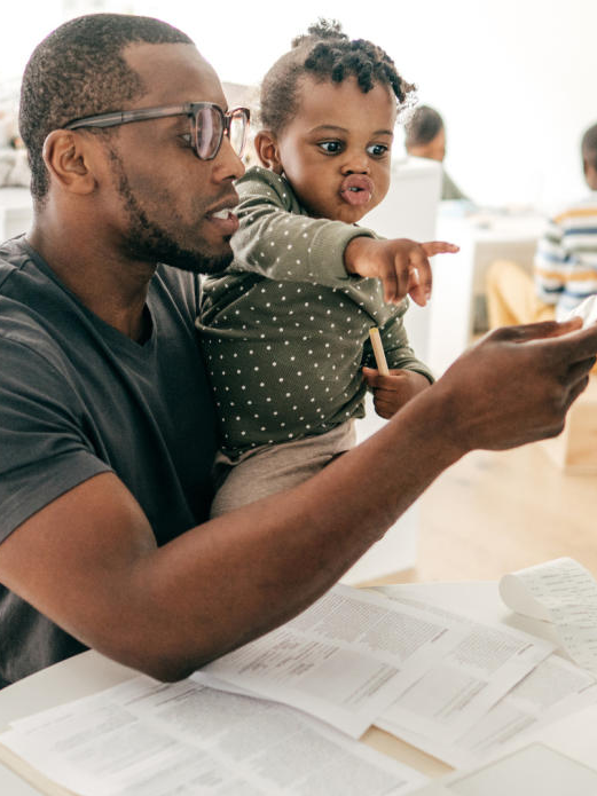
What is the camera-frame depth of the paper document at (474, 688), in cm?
106.0
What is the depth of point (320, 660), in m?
1.097
